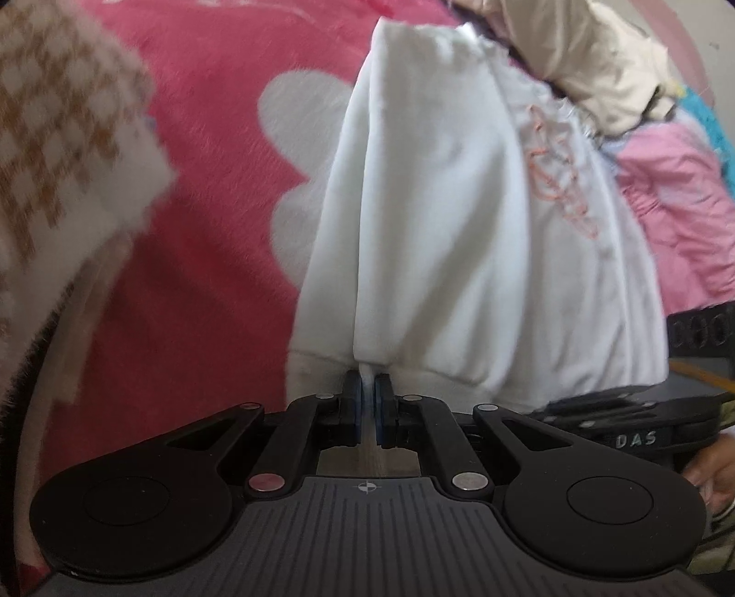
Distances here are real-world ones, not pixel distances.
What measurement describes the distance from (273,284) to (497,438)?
0.112 meters

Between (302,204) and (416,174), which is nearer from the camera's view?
(302,204)

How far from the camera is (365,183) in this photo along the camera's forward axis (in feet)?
0.605

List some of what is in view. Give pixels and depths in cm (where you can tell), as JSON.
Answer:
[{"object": "pink blanket", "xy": [197, 221], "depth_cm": 13.7}, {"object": "brown-checked fuzzy knit", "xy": [55, 151]}, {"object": "white sweatshirt", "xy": [441, 238], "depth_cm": 19.8}]

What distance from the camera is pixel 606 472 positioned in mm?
56

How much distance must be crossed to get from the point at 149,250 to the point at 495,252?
0.665ft

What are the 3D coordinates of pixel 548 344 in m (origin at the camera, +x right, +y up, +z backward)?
(0.138, -0.032, -0.240)

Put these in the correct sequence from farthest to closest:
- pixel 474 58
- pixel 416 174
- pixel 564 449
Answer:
pixel 474 58 > pixel 416 174 > pixel 564 449

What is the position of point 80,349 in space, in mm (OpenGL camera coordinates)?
(-111, -18, -96)

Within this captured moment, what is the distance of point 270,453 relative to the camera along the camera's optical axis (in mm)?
72

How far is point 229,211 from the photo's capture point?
14.7cm

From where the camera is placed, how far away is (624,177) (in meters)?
0.486

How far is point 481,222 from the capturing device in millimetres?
219

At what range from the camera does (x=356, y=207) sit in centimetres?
17.9

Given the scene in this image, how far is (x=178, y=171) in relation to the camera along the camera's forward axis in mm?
136

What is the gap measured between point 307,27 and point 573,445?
31.6 centimetres

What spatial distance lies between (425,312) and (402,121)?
13.2cm

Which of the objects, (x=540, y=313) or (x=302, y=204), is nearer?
(x=302, y=204)
